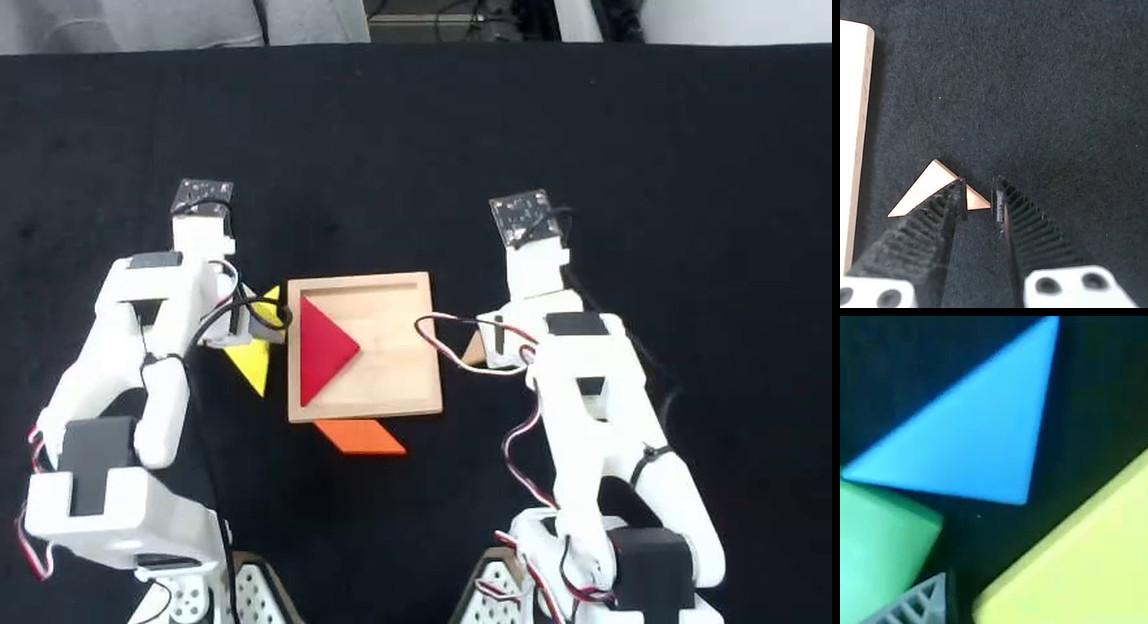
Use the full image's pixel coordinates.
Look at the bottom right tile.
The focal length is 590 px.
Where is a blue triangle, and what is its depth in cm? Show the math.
Position in the image: (965, 426)
Endpoints: (947, 390), (1027, 497)
Size in the image = sqrt((1027 - 947)^2 + (497 - 390)^2) = 134 px
Physical size ≈ 2.4 cm
Depth = focal length * physical size / size in the image = 590 * 2.4 / 134 = 10.6 cm
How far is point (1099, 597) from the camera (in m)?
0.11
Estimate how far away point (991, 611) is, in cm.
11.2
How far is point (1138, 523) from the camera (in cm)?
10.5
